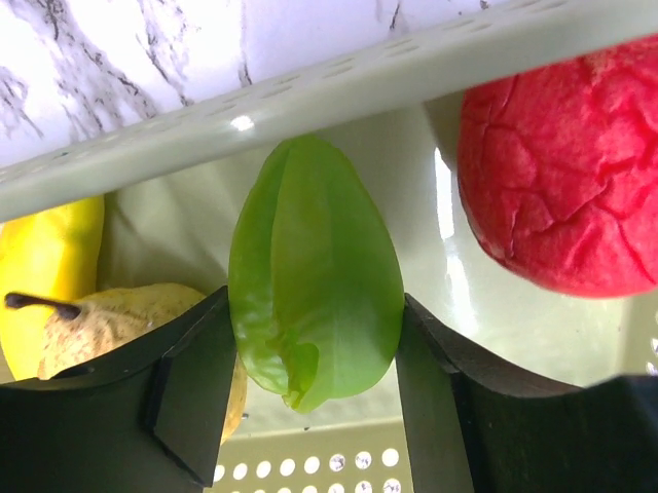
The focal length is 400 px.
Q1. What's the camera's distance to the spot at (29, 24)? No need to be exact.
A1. The spot at (29, 24) is at a depth of 0.12 m.

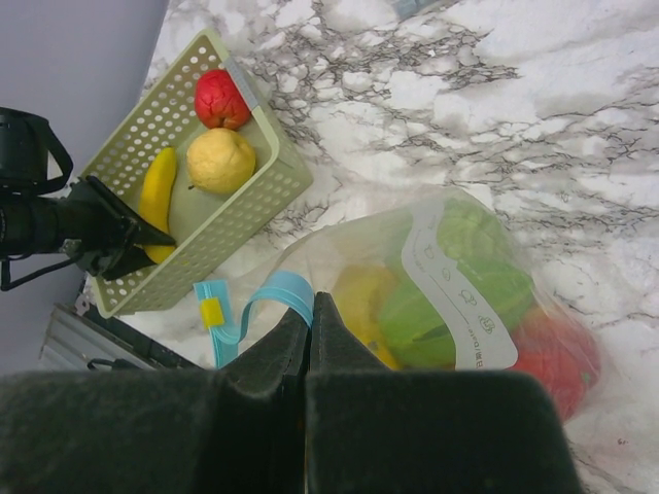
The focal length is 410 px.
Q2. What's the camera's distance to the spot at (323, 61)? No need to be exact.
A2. The spot at (323, 61) is at a depth of 0.47 m.

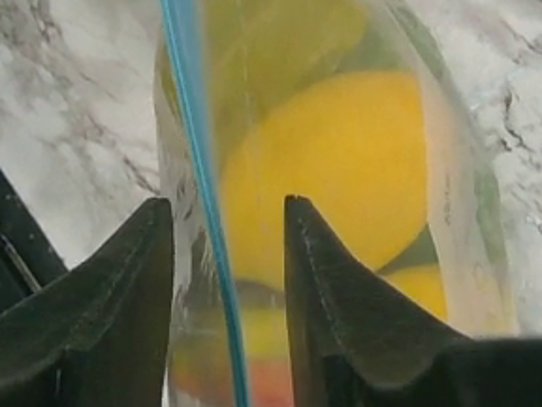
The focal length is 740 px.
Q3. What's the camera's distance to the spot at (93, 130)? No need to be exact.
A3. The spot at (93, 130) is at a depth of 0.41 m.

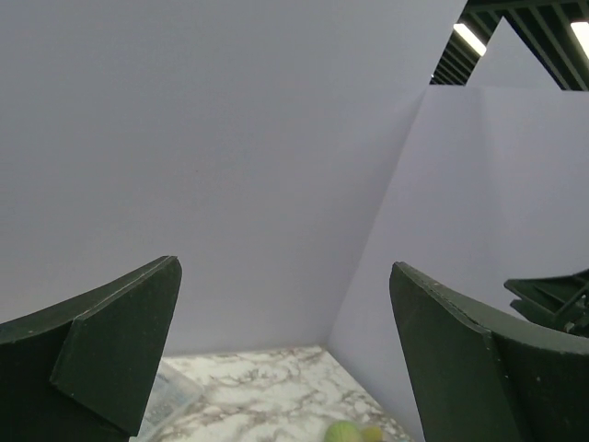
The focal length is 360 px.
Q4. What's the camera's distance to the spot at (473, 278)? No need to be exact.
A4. The spot at (473, 278) is at a depth of 0.93 m.

